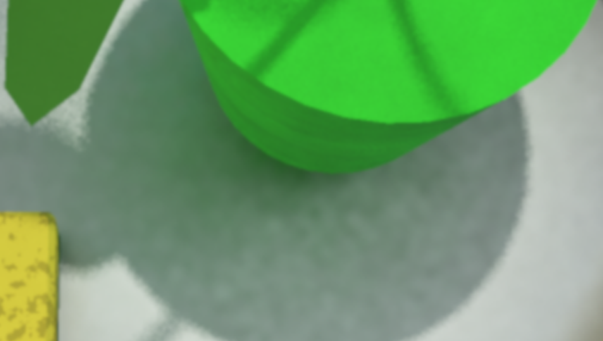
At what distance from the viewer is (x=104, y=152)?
0.429 metres

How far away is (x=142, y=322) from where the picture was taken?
41.6 cm

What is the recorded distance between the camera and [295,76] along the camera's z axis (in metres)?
0.329

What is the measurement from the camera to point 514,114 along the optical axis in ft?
1.471
